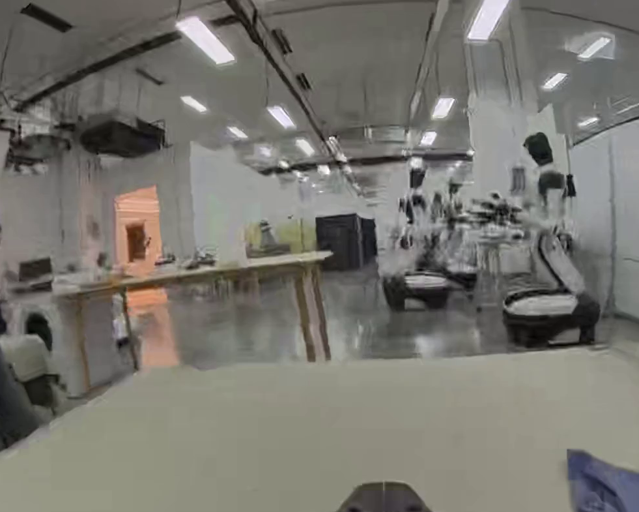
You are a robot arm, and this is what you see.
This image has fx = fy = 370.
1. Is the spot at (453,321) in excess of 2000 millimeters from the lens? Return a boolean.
true
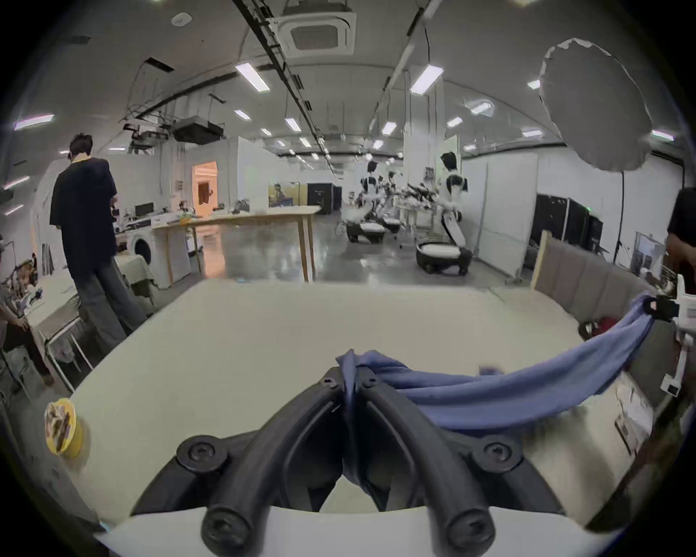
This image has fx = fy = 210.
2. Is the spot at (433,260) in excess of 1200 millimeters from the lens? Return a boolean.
true
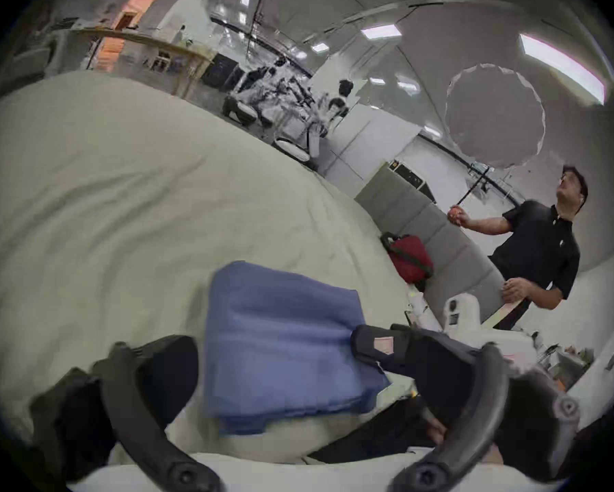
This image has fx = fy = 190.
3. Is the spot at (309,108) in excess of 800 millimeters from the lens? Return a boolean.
true
